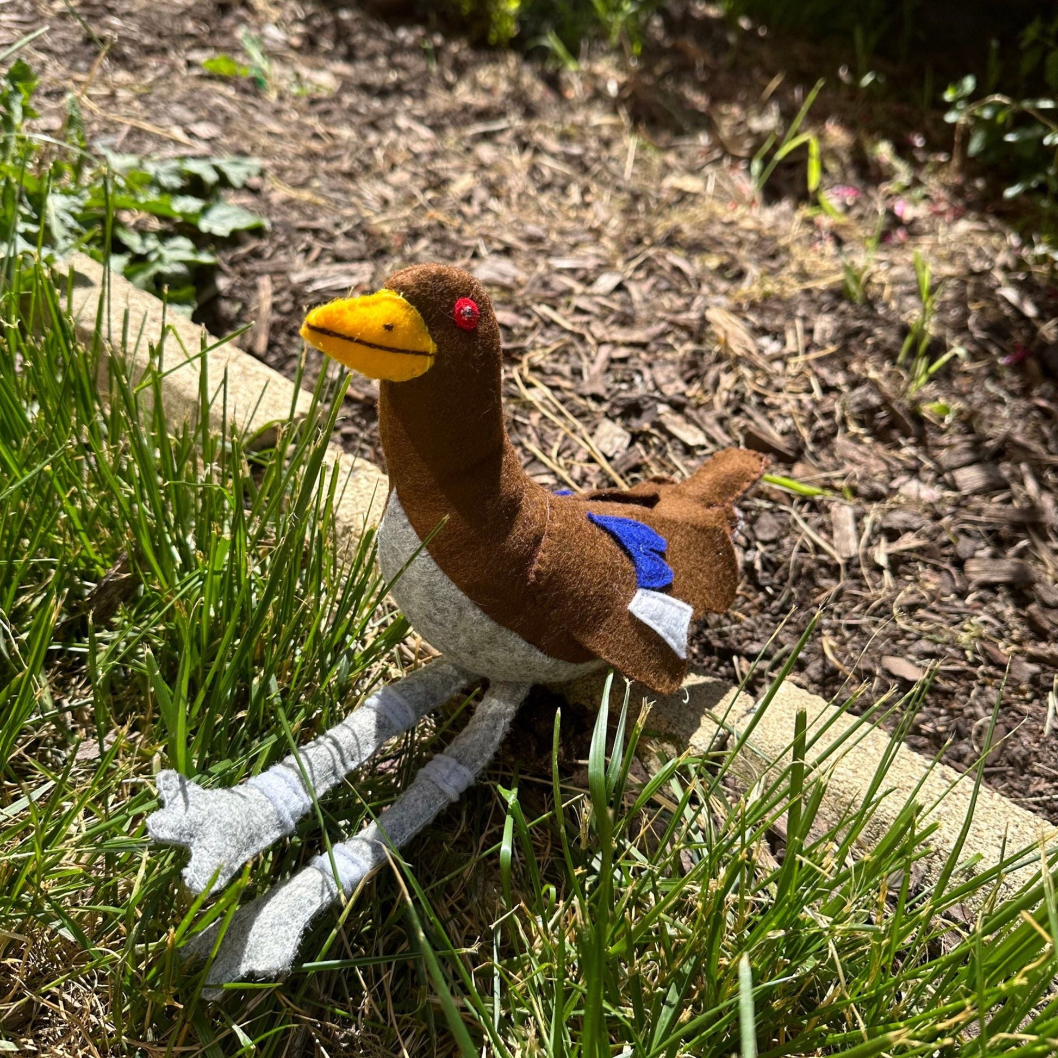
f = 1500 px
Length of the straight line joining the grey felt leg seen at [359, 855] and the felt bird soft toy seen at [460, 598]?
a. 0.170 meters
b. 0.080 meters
b
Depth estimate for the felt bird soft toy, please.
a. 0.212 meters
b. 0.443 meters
b
